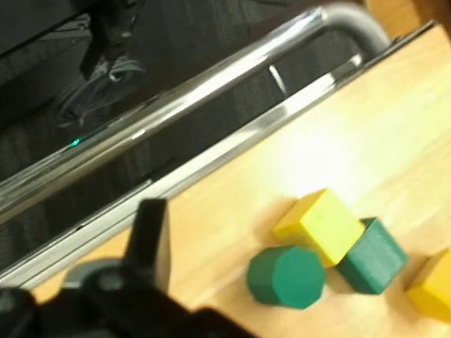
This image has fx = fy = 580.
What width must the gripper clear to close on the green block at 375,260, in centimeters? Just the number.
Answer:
4.4
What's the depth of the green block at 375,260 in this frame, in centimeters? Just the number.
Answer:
38.9
